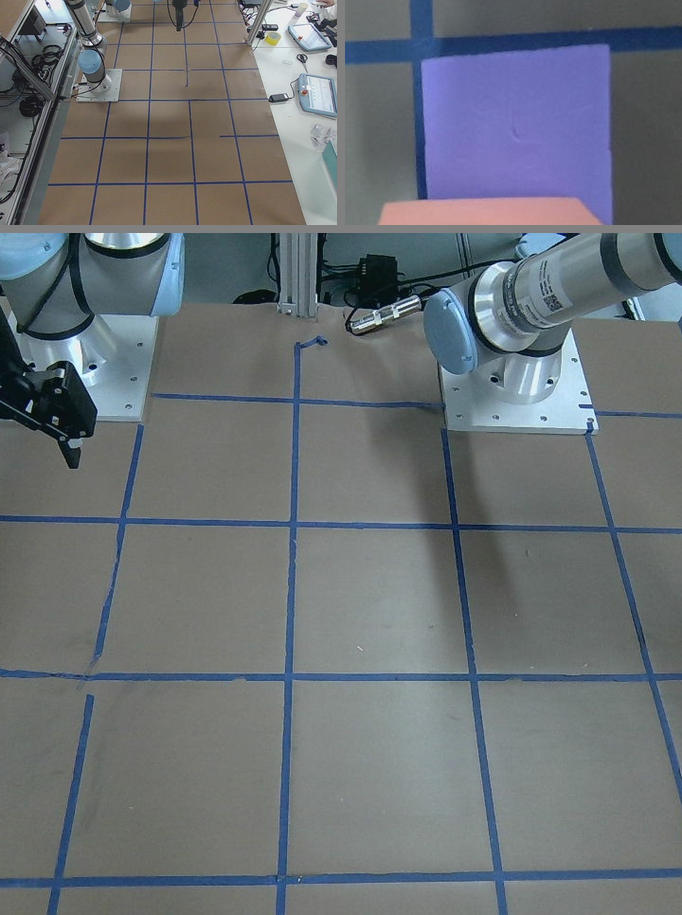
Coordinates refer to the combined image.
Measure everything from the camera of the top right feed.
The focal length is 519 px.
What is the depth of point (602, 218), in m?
0.17
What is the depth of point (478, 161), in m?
0.17
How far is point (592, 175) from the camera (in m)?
0.17
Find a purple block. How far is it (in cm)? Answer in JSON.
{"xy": [517, 127], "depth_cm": 16.6}
